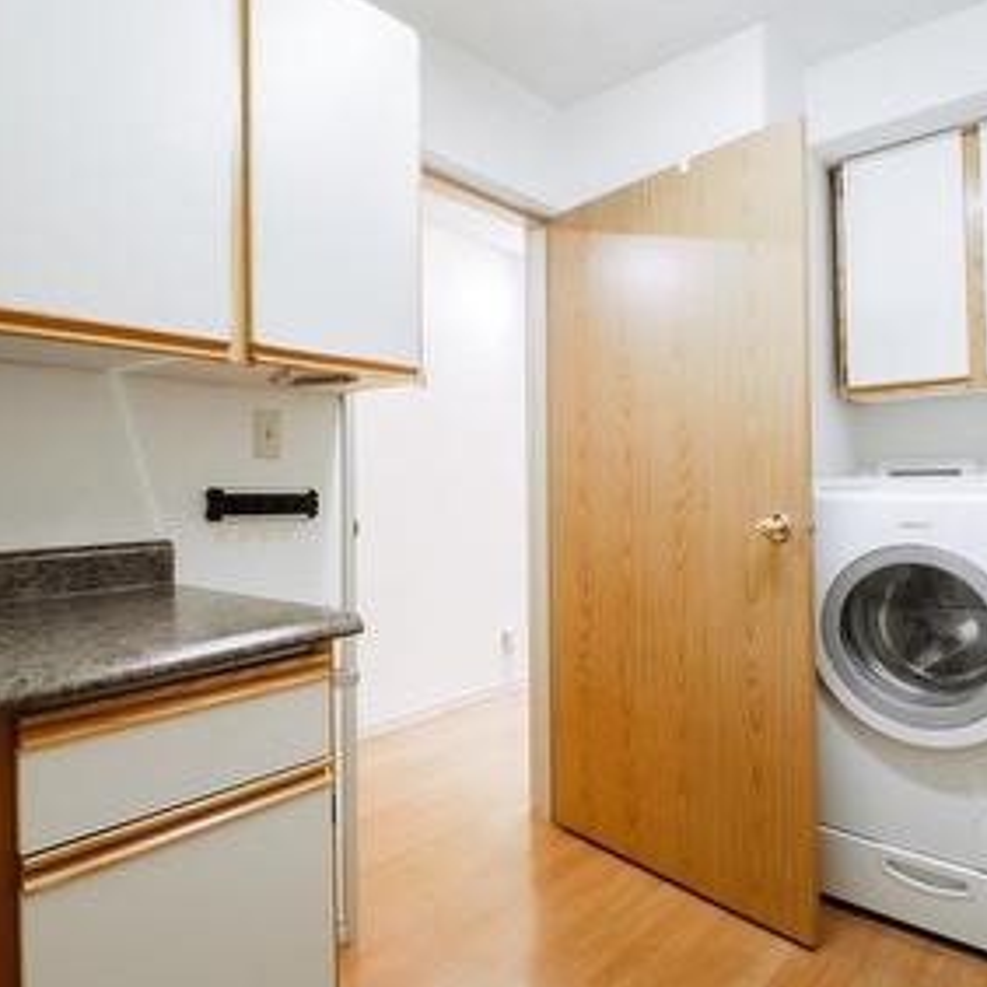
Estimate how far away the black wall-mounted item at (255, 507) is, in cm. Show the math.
Edges: (204, 505), (320, 505)
Physical span ≈ 26.2 cm
Span in the image = 320 - 204 = 116 px
Focal length ≈ 730 px
Distance = focal length * physical span / span in the image = 730 * 26.2 / 116 = 164.9 cm
